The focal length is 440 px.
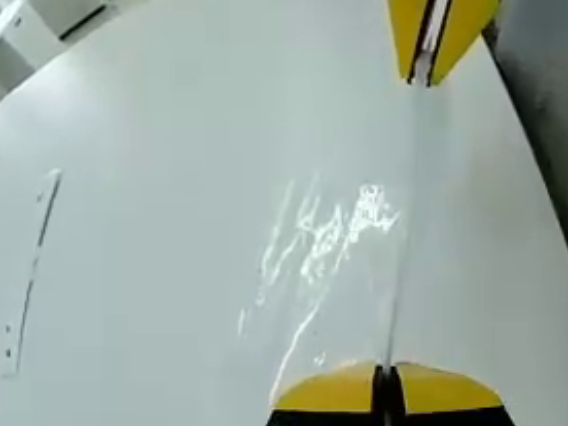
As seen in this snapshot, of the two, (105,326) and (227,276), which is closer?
(227,276)

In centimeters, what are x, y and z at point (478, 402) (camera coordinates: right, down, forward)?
(4.1, 4.4, 8.5)

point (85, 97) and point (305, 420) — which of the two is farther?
point (85, 97)

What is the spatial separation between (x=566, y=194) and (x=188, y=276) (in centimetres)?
30.7

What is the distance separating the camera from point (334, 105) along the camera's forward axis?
1.249 ft

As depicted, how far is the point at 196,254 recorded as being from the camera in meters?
0.38

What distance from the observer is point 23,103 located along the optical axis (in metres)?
0.92

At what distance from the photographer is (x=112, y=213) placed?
47.5 centimetres

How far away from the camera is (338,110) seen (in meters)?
0.38

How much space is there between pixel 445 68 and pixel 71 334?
43.5cm

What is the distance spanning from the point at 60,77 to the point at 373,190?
2.712 ft

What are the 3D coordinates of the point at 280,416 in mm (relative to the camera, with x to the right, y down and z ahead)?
(-3, 45, 90)

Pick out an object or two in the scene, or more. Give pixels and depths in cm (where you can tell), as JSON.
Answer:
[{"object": "clear plastic zip bag", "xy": [336, 254]}, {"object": "long white table", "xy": [120, 285], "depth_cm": 41.0}]

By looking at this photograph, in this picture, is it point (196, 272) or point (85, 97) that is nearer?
point (196, 272)

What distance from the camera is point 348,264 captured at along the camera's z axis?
29.9cm

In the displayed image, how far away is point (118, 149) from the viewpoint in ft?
1.76

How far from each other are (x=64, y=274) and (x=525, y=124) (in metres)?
0.50

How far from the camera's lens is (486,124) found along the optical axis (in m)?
0.29
